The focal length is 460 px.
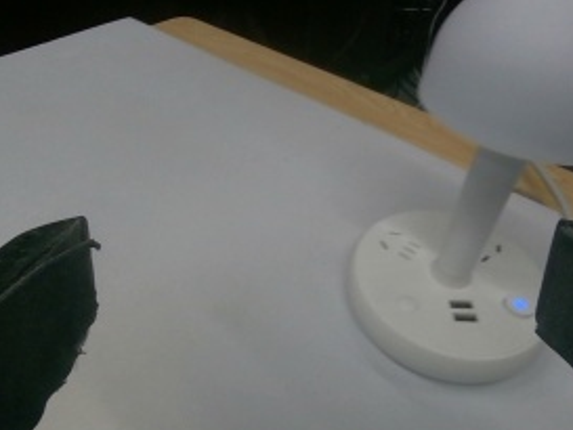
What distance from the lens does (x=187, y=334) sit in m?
0.27

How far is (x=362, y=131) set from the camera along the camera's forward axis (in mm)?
441

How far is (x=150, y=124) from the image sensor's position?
43.2 cm

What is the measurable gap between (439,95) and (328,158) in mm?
221

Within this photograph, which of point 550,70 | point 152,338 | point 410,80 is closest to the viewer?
point 550,70

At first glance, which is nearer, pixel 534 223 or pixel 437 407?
pixel 437 407

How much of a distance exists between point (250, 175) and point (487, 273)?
197 mm

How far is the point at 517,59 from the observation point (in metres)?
0.16

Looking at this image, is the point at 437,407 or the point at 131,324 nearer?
the point at 437,407

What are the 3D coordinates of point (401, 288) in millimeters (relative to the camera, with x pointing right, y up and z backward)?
(67, -43, -268)

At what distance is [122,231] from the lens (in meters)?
0.33

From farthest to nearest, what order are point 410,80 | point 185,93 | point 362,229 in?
point 410,80 > point 185,93 > point 362,229

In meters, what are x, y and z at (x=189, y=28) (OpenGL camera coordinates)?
(-0.141, 0.272, -0.654)

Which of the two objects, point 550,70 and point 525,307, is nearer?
point 550,70

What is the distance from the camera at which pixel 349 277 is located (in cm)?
28.5

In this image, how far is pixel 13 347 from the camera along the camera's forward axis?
0.06 metres

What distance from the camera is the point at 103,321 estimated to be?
0.897ft

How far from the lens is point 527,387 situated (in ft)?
0.85

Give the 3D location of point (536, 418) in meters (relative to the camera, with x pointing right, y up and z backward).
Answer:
(0.131, -0.107, -0.245)

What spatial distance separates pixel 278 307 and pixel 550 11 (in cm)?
20.6

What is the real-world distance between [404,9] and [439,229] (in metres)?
1.57

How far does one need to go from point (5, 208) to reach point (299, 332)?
24.4 centimetres
